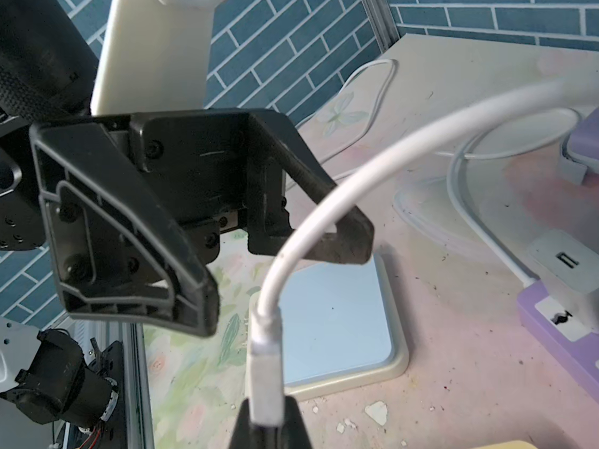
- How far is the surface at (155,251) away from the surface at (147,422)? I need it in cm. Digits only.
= 44.5
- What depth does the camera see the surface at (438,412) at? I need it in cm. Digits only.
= 32.3
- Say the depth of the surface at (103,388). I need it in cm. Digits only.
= 48.1
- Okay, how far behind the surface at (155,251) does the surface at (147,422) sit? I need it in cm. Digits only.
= 34.8
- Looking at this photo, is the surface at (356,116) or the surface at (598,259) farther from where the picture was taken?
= surface at (356,116)
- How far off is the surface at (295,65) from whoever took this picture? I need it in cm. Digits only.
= 72.3
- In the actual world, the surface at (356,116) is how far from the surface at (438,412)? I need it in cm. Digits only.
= 45.5
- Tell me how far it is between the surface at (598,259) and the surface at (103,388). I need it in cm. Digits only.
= 54.8
